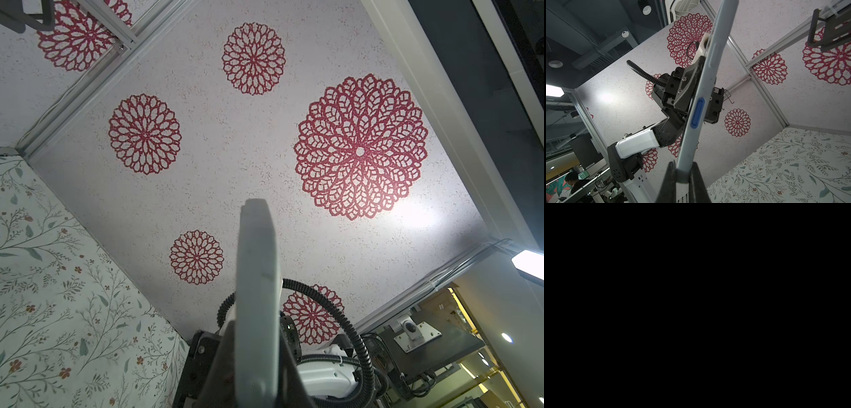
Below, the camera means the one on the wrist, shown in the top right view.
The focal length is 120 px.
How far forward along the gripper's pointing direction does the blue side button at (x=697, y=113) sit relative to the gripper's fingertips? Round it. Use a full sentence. Looking down the gripper's axis, the fingertips are behind the blue side button at (x=697, y=113) by 1 cm.
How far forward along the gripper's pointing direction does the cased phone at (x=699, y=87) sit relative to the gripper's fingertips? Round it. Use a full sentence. Looking down the gripper's axis, the fingertips are behind the cased phone at (x=699, y=87) by 2 cm.
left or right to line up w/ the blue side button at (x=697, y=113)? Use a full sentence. With the gripper as reference, the blue side button at (x=697, y=113) sits to the right.
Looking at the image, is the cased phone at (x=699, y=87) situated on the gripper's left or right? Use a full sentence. With respect to the fingers, the cased phone at (x=699, y=87) is located on the right.
